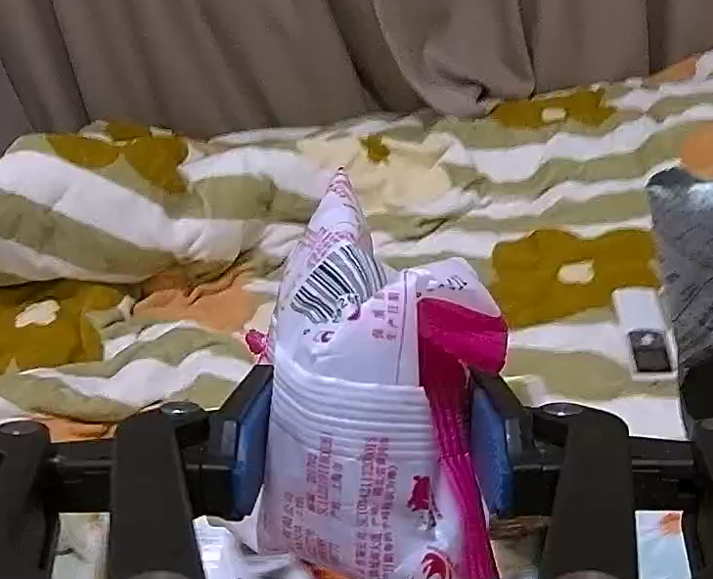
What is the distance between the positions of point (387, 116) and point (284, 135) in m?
0.235

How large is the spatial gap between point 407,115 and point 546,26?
0.347m

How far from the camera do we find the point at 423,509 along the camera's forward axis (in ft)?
0.431

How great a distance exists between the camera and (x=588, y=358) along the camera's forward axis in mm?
822

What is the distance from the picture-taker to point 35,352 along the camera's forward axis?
3.214ft

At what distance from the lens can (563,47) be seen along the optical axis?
143.9 cm

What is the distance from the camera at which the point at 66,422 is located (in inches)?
32.94

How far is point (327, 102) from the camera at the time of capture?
161.5 cm

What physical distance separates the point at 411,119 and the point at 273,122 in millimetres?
414

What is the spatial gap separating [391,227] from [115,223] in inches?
16.74

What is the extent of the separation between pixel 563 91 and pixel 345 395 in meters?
1.447

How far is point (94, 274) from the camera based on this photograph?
1.050 m

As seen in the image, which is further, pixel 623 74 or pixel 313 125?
pixel 313 125

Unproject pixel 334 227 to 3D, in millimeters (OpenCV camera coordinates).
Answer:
(-5, -13, 150)

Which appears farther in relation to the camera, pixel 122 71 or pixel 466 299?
pixel 122 71

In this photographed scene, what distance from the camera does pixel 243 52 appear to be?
61.55 inches

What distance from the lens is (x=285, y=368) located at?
131 millimetres

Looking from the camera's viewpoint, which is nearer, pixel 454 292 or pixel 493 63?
pixel 454 292

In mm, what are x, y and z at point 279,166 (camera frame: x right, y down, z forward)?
(-124, -194, 1145)

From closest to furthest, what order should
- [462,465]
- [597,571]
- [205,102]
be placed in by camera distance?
[597,571]
[462,465]
[205,102]

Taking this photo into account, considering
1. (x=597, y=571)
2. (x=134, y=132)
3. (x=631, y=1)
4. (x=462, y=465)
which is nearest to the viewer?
(x=597, y=571)

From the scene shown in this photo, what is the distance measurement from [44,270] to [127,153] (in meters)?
0.218

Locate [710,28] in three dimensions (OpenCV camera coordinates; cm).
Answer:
(77.9, -55.7, 138.9)
